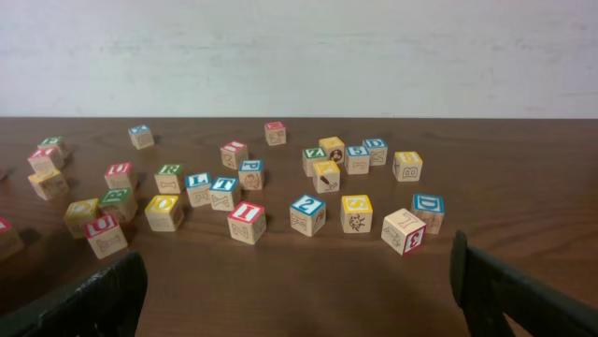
To grasp the yellow-topped cube at pixel (164, 209), the gripper must open about 3.9 centimeters.
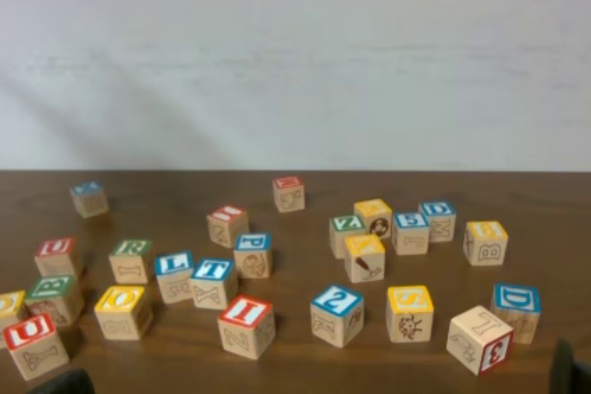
To grasp the cube at pixel (480, 334), the gripper must open about 4.4 centimeters.
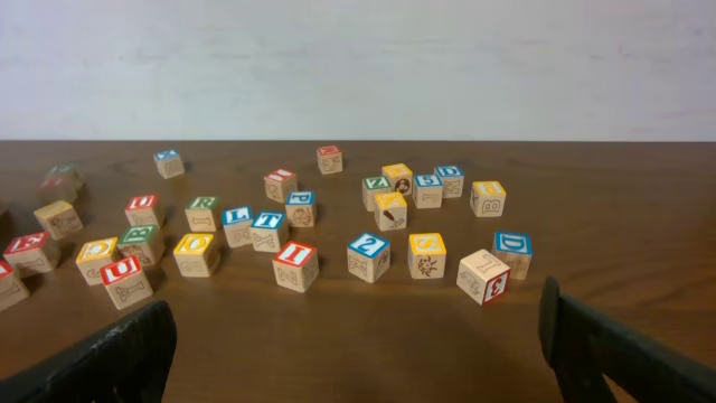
To grasp the butterfly cube at pixel (369, 247), the gripper must open about 4.1 centimeters.
